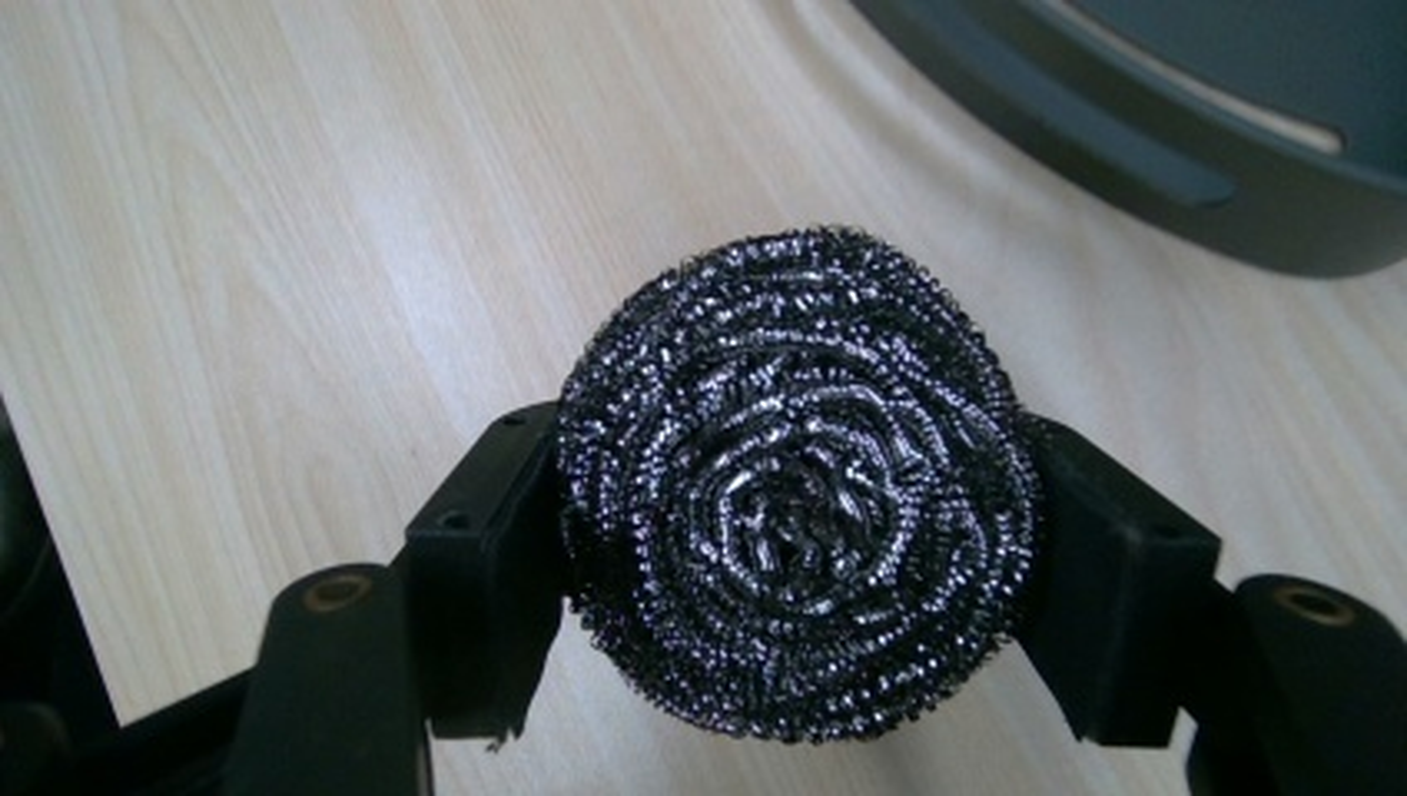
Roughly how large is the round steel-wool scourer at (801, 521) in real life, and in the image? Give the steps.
Physical size ~ 4.7 cm
Opposite edges: (781, 235), (817, 741)
Apparent size = sqrt((817 - 781)**2 + (741 - 235)**2) = 507 px
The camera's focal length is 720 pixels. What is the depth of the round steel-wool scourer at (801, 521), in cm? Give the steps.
Distance from the camera = focal length * physical size / apparent size = 720 * 4.7 / 507 = 6.7 cm
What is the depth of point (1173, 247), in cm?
16.1
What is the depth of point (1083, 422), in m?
0.159
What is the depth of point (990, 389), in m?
0.065
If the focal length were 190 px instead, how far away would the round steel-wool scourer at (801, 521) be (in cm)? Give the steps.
Distance from the camera = focal length * physical size / apparent size = 190 * 4.7 / 507 = 1.8 cm
